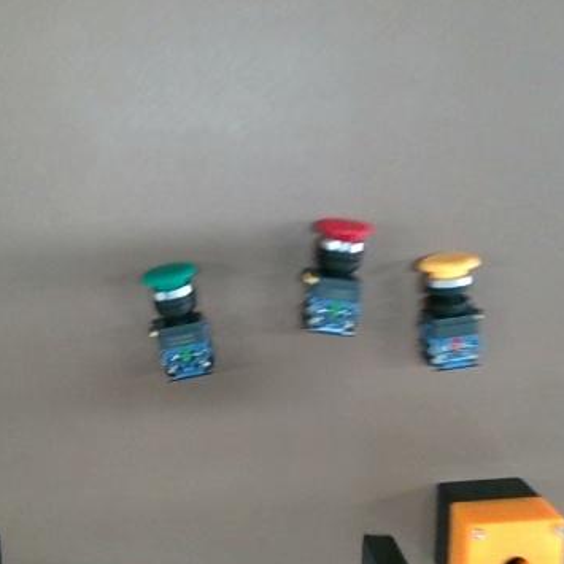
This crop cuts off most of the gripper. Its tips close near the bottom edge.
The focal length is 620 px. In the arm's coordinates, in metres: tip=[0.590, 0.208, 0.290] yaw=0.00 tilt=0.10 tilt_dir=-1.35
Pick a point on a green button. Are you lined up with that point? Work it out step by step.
Green button: pixel (177, 326)
Where the gripper would land: (199, 327)
Gap right in the picture ≈ -0.016 m
Gap up in the picture ≈ 0.001 m
Picture right, in the arm's axes = (cos(yaw), sin(yaw)) = (cos(0.00), sin(0.00)) = (1.000, 0.000)
Picture up, in the arm's axes = (-sin(yaw), cos(yaw)) = (0.000, 1.000)
Move = gap right * picture right + gap up * picture up = -0.016 * (1.000, 0.000) + 0.001 * (0.000, 1.000) = (-0.016, 0.001) m
New position = tip + move = (0.590, 0.208) + (-0.016, 0.001) = (0.574, 0.209) m
Length of the move = sqrt((-0.016)^2 + 0.001^2) = 0.016 m
Lined up (within 0.02 m)? 0.016 < 0.02, so yes
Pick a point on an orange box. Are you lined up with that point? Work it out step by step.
Orange box: pixel (502, 544)
Where the gripper would land: (199, 327)
Gap right in the picture ≈ 0.216 m
Gap up in the picture ≈ -0.158 m
Picture right, in the arm's axes = (cos(yaw), sin(yaw)) = (cos(0.00), sin(0.00)) = (1.000, 0.000)
Picture up, in the arm's axes = (-sin(yaw), cos(yaw)) = (0.000, 1.000)
Move = gap right * picture right + gap up * picture up = 0.216 * (1.000, 0.000) + (-0.158) * (0.000, 1.000) = (0.216, -0.158) m
New position = tip + move = (0.590, 0.208) + (0.216, -0.158) = (0.806, 0.050) m
Length of the move = sqrt(0.216^2 + (-0.158)^2) = 0.268 m
Lined up (within 0.02 m)? 0.268 >= 0.02, so no
